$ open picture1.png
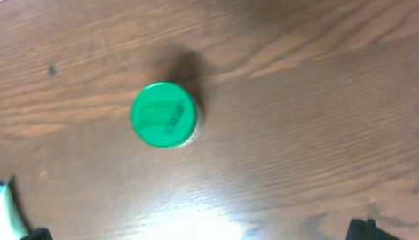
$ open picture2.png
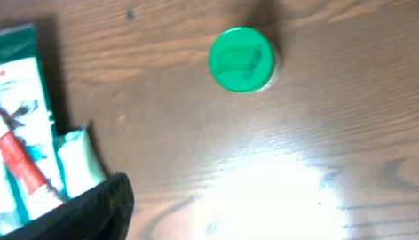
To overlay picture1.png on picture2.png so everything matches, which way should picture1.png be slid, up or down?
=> up
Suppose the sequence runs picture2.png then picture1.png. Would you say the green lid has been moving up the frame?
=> no
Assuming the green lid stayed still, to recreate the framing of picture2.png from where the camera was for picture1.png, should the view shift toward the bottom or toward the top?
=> toward the bottom
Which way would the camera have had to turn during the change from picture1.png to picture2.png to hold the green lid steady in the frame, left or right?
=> right
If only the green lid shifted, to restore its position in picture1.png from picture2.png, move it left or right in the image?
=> left
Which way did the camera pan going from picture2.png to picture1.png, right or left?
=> right
